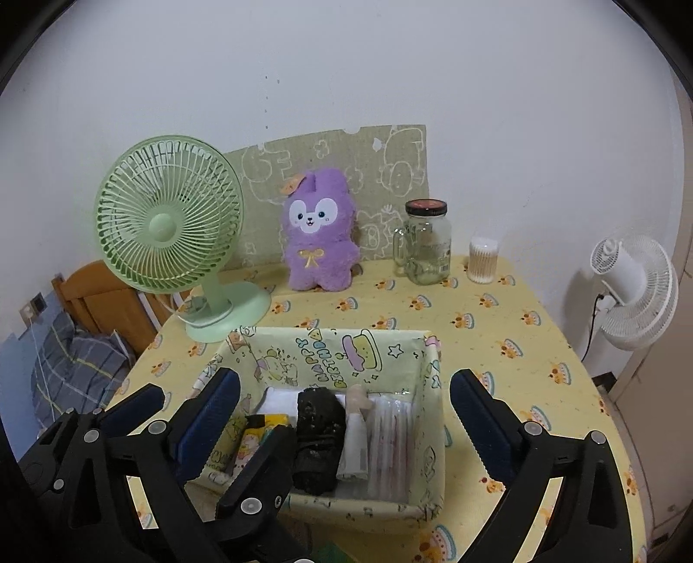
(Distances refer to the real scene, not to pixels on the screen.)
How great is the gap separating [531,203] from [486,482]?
56.0 centimetres

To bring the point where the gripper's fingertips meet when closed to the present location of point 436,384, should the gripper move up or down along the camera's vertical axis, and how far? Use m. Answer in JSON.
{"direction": "down", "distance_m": 0.026}

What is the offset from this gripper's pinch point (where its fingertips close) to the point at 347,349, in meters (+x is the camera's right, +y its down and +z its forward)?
(0.001, 0.011, 0.112)

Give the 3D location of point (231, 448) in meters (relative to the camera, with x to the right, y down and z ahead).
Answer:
(-0.111, 0.150, 0.215)

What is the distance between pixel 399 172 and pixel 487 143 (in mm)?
198

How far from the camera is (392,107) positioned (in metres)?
0.402

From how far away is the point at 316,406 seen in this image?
22.4cm

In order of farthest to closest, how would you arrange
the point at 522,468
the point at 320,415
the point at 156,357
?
the point at 156,357
the point at 320,415
the point at 522,468

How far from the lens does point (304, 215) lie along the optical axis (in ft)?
1.482

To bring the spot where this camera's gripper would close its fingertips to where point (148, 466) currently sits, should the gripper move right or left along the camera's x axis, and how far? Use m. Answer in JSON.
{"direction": "left", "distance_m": 0.054}

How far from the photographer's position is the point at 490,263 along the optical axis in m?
0.425

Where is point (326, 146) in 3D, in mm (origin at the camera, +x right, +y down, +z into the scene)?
(-35, -289, 455)

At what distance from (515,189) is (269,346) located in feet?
1.845

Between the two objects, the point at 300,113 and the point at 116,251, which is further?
the point at 300,113

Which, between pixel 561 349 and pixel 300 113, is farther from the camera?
pixel 300 113

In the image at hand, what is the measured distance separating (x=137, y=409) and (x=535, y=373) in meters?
0.393

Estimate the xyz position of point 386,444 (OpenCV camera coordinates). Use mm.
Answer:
(38, 134, 214)

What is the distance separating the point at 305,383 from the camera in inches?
10.79

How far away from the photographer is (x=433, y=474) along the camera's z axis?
0.396ft

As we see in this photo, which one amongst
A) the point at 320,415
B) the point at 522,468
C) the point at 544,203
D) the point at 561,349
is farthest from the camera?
the point at 544,203

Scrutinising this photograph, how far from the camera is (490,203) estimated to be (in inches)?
19.00

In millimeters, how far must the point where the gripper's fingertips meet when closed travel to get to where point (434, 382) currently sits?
82

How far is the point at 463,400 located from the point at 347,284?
39.8 centimetres

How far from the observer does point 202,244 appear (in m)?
0.305

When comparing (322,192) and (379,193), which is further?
(379,193)

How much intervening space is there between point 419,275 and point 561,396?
1.012 feet

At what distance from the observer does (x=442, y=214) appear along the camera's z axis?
0.398 m
